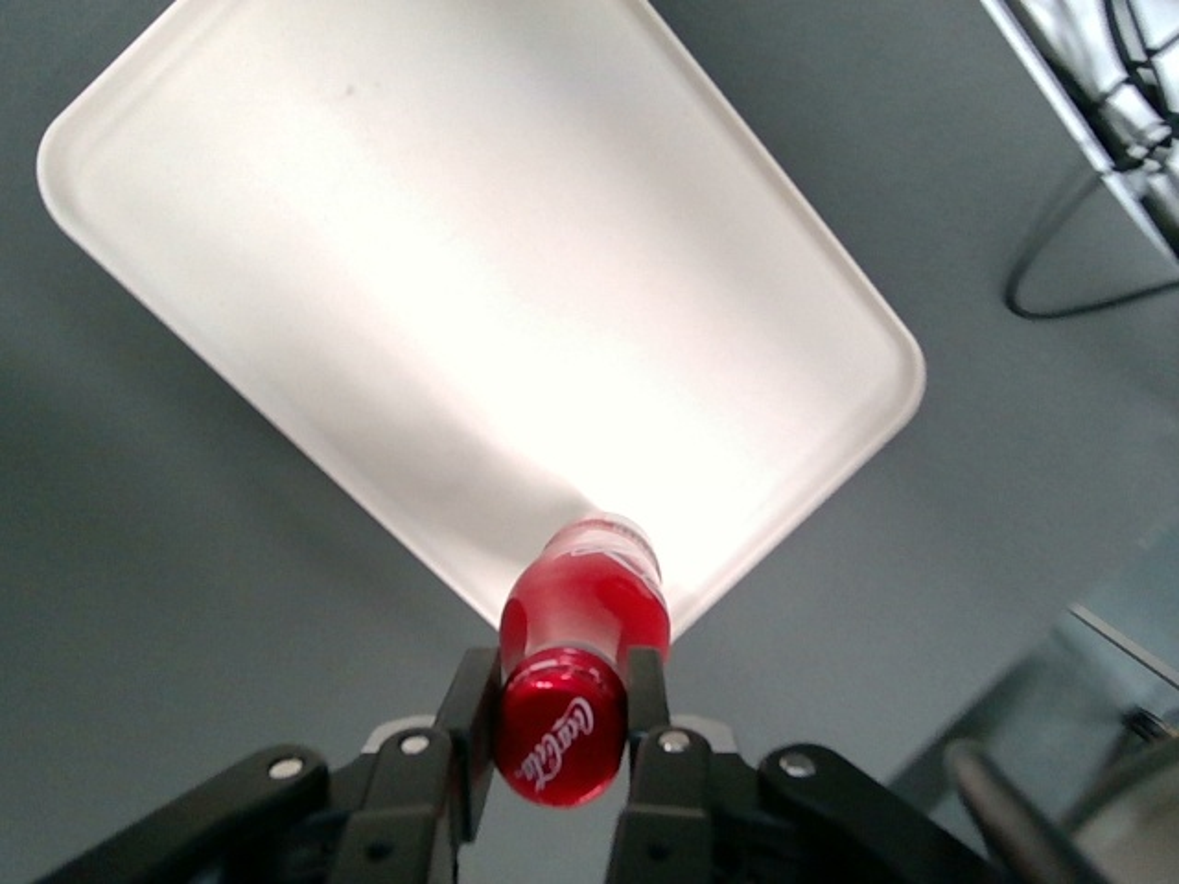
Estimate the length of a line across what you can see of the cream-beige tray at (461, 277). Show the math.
True size ≈ 26.5 cm
Edges: (303, 449), (694, 59)
Size in pixels = √((694 − 303)² + (449 − 59)²) = 552 px
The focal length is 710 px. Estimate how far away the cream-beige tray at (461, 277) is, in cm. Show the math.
Depth = focal length × true size / size in pixels = 710 × 26.5 / 552 = 34.1 cm
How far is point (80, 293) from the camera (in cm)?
31.7
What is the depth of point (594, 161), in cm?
33.8
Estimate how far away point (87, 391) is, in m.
0.325
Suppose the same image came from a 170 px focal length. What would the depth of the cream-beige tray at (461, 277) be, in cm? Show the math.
Depth = focal length × true size / size in pixels = 170 × 26.5 / 552 = 8.2 cm
